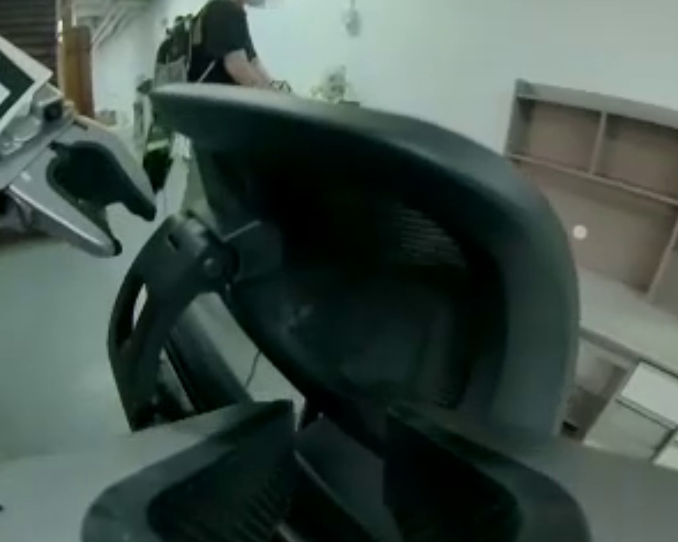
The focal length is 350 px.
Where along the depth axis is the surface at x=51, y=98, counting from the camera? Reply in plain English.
The camera is 21.8 centimeters from the surface at x=51, y=98.
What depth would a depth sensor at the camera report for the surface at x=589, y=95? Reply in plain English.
96.1 centimeters, roughly.
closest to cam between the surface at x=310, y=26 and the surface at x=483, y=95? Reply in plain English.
It's the surface at x=483, y=95.
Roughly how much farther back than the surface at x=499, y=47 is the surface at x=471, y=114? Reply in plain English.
18.9 centimeters more distance.
